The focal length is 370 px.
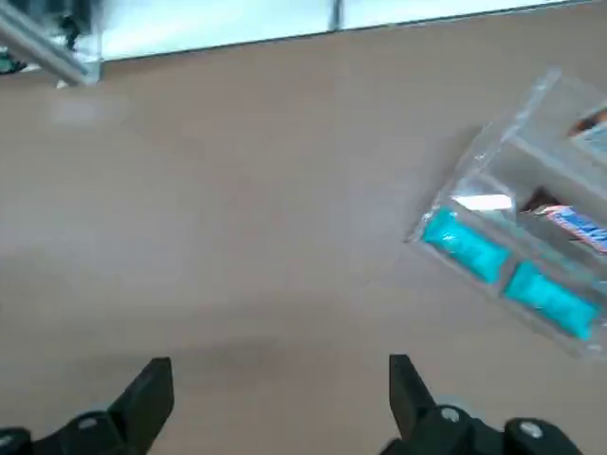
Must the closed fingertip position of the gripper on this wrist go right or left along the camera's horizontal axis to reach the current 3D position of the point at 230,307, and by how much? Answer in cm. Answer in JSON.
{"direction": "left", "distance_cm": 11.1}

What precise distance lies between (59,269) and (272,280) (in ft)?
1.202

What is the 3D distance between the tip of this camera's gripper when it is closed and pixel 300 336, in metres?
0.442

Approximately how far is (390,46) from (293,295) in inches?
16.90

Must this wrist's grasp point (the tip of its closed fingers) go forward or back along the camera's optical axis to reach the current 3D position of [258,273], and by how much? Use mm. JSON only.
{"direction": "forward", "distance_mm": 436}

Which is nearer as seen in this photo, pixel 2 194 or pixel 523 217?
pixel 523 217

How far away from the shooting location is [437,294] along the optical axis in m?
0.568

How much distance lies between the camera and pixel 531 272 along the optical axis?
1.716 ft

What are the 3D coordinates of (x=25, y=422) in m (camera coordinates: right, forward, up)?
(-0.467, 0.611, -0.323)

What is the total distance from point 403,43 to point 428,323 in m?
0.448

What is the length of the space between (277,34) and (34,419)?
75.6cm

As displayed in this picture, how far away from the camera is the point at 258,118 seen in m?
0.602

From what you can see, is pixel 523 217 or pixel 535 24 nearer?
pixel 523 217

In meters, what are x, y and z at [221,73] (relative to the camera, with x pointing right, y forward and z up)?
(-0.139, 0.611, 0.260)

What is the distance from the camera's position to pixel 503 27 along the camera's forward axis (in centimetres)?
57.6

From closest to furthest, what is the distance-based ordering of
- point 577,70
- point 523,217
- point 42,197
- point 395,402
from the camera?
point 395,402, point 523,217, point 577,70, point 42,197

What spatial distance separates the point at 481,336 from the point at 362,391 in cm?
20.2

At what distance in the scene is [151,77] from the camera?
0.620 m

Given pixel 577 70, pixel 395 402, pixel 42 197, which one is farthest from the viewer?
pixel 42 197

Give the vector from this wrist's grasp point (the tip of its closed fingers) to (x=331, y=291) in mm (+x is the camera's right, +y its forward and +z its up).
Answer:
(51, 425, -44)

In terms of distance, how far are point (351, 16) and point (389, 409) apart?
0.628 metres

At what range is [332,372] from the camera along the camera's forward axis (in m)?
0.575

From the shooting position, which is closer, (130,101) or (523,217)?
(523,217)

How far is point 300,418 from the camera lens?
1.890ft

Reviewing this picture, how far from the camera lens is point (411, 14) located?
58.3 cm

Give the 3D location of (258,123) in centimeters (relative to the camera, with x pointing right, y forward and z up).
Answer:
(-7.6, 60.2, 17.3)

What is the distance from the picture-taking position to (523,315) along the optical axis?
555 mm
